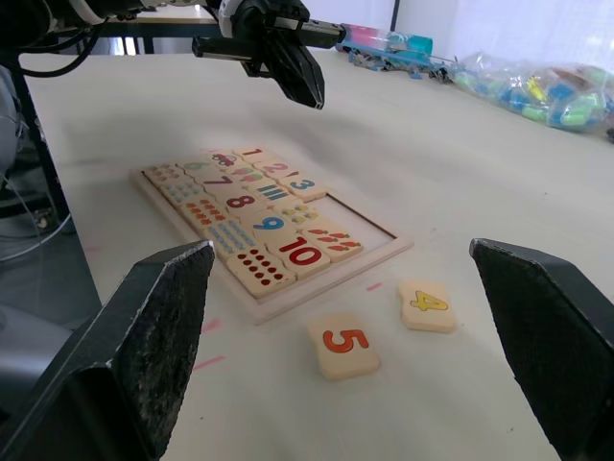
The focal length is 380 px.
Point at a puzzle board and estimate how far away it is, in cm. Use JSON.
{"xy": [289, 239], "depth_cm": 24.7}
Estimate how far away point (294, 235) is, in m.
0.251
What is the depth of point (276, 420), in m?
0.150
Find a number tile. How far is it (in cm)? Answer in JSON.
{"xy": [427, 309], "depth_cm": 20.4}
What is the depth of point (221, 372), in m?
0.166
